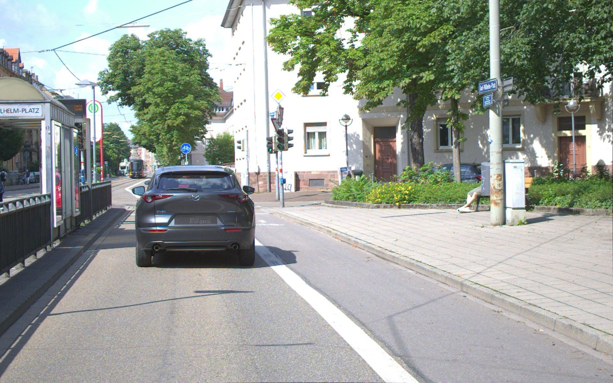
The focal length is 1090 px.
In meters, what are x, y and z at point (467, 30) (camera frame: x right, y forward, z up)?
(4.79, 32.18, 4.59)

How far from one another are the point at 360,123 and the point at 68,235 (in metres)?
34.9

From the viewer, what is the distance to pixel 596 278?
13.0m

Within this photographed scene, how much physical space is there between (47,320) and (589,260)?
307 inches

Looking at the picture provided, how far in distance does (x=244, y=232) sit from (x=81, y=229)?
8.45m

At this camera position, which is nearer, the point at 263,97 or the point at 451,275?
the point at 451,275

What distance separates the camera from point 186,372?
8.13 metres

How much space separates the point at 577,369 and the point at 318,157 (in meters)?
46.8

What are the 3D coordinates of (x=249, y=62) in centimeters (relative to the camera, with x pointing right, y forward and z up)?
(-313, 6187, 706)

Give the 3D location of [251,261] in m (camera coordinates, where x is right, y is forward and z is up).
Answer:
(-0.76, 15.80, -1.06)

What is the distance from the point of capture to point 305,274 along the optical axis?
611 inches

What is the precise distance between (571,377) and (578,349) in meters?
1.23

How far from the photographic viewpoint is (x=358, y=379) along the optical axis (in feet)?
26.0

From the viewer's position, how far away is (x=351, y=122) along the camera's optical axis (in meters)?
54.5

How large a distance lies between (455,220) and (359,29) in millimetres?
29984

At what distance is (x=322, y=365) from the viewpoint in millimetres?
8498

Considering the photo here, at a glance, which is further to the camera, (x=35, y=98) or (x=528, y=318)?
(x=35, y=98)

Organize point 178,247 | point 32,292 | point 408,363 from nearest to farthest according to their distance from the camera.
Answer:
point 408,363, point 32,292, point 178,247

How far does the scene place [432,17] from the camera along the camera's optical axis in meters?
34.4

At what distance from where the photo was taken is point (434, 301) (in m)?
12.4

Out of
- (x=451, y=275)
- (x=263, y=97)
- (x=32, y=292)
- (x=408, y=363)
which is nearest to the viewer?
(x=408, y=363)

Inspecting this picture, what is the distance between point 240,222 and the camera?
15.6 m

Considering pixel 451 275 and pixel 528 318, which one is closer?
pixel 528 318
